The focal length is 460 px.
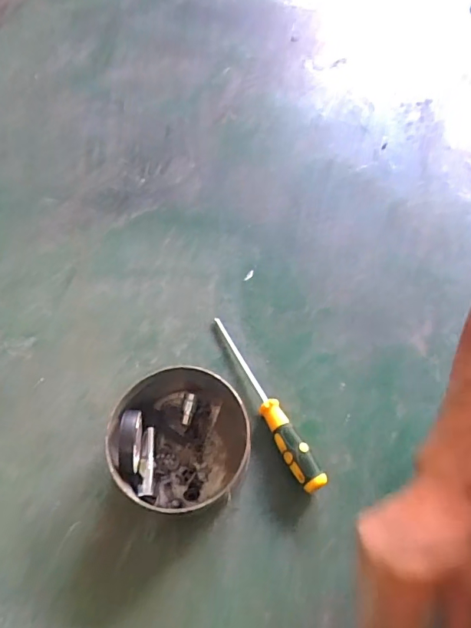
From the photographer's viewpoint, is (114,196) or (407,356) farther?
(114,196)

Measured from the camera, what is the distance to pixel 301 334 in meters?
0.617

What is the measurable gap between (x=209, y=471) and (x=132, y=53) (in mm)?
911

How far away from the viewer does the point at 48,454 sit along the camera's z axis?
1.810ft

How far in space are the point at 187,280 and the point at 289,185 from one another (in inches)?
8.90

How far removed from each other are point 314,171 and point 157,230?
0.269 m

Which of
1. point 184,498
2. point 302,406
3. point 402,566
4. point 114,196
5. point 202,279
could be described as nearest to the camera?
point 402,566

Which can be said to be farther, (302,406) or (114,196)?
(114,196)

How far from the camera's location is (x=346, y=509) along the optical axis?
500mm

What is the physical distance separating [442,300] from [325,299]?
0.157 metres

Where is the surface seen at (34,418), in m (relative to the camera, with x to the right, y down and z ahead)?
(-0.253, 0.131, 0.577)

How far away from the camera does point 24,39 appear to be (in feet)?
3.410

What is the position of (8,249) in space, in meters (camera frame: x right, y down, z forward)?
(-0.350, -0.099, 0.708)

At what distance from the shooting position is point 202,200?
2.385 ft

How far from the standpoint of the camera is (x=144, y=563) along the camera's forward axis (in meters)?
0.492

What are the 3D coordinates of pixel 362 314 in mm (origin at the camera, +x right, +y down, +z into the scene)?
(174, 1, 627)

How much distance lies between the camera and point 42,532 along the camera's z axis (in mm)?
513

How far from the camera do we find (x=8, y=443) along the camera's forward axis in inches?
22.07

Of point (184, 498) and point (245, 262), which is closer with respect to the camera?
point (184, 498)

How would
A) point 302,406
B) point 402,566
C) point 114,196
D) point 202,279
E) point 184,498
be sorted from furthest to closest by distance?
1. point 114,196
2. point 202,279
3. point 302,406
4. point 184,498
5. point 402,566

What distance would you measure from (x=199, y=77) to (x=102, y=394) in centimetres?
78.0

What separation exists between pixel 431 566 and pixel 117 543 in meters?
0.339

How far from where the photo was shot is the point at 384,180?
29.19 inches
